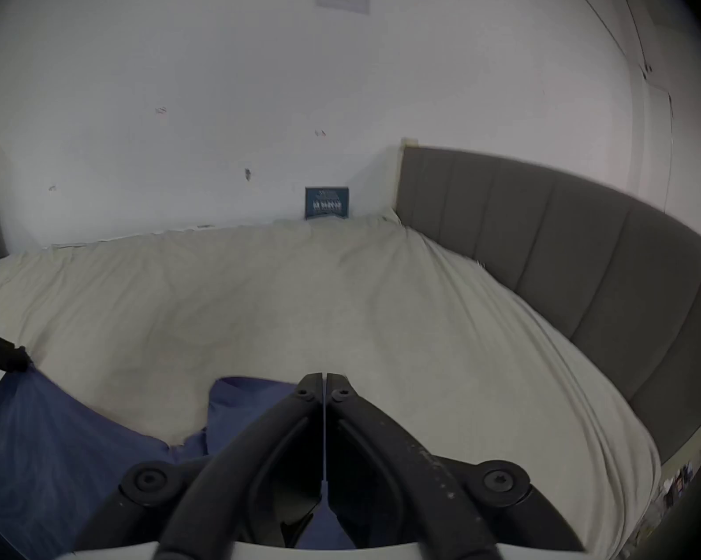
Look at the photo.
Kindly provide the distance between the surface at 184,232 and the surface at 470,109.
133.8 cm
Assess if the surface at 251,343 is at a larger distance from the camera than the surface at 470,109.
No
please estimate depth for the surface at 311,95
74.2 cm
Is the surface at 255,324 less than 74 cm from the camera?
Yes
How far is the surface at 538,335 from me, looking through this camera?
34.7 cm
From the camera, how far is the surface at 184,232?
72.6 cm
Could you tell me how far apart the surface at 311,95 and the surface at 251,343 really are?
86.6 cm
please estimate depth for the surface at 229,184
81.2 cm
